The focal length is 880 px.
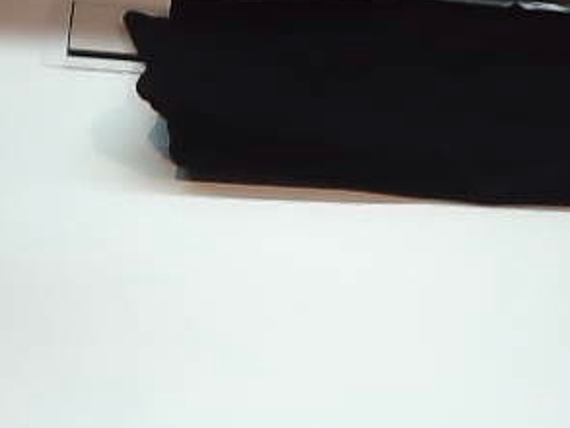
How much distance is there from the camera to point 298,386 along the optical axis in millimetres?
322

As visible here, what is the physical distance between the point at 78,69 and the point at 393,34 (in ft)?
0.707

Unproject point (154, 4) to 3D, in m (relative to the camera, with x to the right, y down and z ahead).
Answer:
(-0.091, -0.146, 0.618)

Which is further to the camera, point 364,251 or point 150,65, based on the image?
point 150,65

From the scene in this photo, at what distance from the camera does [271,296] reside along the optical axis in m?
0.364

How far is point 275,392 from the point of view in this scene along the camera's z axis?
1.046 ft

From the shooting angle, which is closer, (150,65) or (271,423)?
(271,423)

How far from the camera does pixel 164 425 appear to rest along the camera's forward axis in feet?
0.982

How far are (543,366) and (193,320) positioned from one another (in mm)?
140

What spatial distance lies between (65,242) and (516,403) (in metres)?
0.195

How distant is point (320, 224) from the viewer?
1.356 ft

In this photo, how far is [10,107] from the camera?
46.8 cm

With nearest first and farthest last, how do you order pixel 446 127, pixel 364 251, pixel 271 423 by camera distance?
1. pixel 271 423
2. pixel 364 251
3. pixel 446 127

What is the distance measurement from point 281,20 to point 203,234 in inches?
9.95

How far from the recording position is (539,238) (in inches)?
16.96

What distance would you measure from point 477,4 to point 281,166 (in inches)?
11.03

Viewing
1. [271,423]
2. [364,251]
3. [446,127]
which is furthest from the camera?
[446,127]

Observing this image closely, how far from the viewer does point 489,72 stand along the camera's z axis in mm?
570

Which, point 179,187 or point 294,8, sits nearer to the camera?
point 179,187

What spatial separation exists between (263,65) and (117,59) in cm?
8.8

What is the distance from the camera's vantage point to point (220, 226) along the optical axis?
1.321 feet

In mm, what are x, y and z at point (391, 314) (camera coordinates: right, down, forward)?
(44, 42, 365)

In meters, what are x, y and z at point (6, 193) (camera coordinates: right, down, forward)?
(-0.124, -0.009, 0.401)
